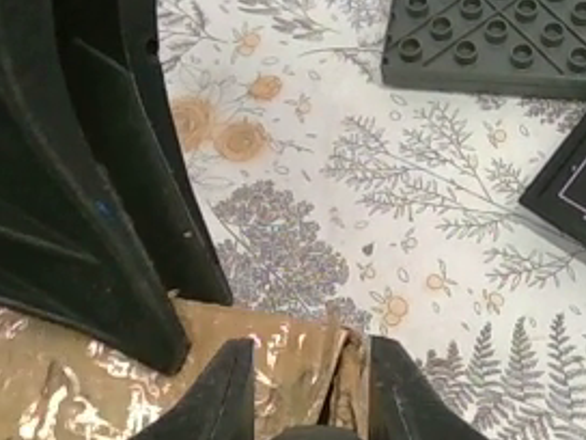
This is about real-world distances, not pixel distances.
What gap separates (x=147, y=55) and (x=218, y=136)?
27.9 cm

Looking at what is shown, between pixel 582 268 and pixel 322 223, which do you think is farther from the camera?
pixel 322 223

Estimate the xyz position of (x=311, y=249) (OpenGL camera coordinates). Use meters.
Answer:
(0.011, -0.017, -0.475)

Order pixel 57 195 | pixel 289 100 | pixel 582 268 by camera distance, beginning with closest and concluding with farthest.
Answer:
pixel 57 195
pixel 582 268
pixel 289 100

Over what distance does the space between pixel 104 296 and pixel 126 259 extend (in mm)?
14

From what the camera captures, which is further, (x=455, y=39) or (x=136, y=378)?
(x=455, y=39)

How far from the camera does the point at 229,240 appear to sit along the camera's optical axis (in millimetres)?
486

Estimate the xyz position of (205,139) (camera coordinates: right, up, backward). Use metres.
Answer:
(-0.052, 0.049, -0.518)

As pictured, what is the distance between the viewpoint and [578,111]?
1.580ft

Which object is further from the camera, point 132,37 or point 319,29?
point 319,29

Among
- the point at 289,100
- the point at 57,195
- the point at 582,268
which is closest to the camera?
the point at 57,195

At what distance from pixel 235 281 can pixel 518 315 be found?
155 millimetres

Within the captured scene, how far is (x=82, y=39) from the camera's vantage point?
0.743 feet

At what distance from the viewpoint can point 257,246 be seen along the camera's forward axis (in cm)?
48.1

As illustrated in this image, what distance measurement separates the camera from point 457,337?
1.437 ft

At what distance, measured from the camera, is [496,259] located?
1.483ft

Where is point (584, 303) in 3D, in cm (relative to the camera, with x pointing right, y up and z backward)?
(15.2, -4.3, -43.4)

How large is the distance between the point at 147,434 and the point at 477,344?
35.7 cm

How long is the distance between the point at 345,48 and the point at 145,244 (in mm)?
319

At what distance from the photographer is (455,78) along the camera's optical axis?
0.486 meters

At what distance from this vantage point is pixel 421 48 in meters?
0.492

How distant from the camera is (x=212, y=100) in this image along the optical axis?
529 mm

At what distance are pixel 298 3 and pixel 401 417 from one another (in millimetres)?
475
